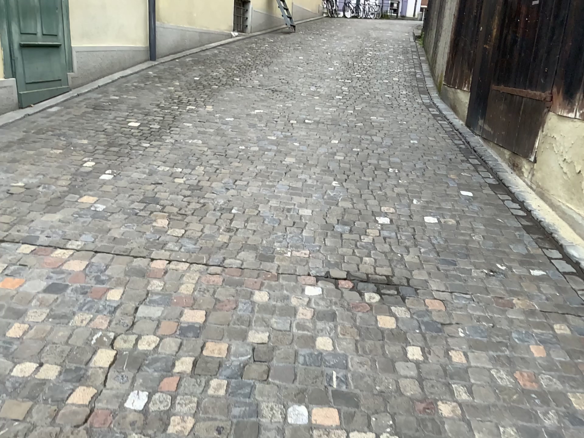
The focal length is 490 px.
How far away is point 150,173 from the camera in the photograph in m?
3.75

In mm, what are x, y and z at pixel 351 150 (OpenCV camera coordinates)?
(615, -659, 4660)

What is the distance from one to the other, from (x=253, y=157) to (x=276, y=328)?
92.7 inches

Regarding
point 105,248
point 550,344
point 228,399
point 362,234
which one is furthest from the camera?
point 362,234

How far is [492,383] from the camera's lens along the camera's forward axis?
2014 millimetres

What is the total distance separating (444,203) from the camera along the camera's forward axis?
3.75 meters

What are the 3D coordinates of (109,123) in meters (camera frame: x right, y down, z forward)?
(-1.81, -0.98, 4.95)

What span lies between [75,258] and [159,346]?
892 mm

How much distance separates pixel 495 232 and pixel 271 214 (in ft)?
5.04

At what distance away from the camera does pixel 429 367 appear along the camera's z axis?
2068 millimetres

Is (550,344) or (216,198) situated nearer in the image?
(550,344)

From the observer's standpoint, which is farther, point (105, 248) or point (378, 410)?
point (105, 248)

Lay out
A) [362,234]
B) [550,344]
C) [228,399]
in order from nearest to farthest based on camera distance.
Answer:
1. [228,399]
2. [550,344]
3. [362,234]

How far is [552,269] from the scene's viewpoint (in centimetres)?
292

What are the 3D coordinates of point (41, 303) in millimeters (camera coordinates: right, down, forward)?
(-1149, 393, 2268)

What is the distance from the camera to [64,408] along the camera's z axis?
5.64 ft

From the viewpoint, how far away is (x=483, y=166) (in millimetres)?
4598

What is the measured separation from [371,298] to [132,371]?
121 centimetres

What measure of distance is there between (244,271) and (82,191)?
1.48m

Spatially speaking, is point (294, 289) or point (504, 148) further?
point (504, 148)

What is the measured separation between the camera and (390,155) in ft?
15.2

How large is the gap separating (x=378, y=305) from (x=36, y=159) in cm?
305

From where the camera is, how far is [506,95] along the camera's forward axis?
4.55 m
